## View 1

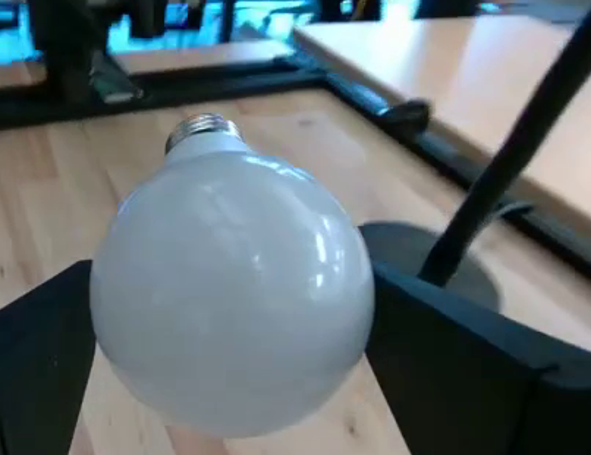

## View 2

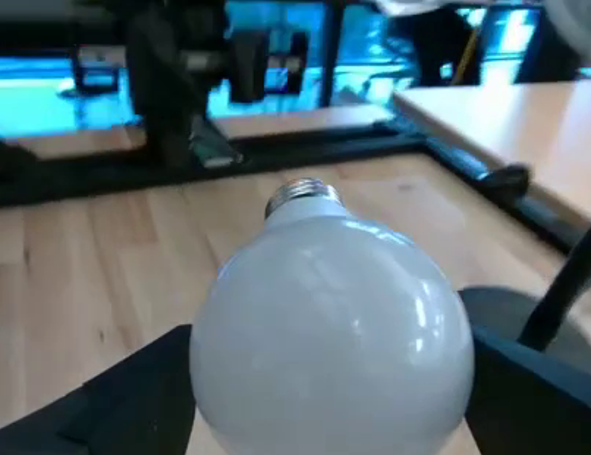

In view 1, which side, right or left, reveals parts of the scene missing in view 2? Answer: right
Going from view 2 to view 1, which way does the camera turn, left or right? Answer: right
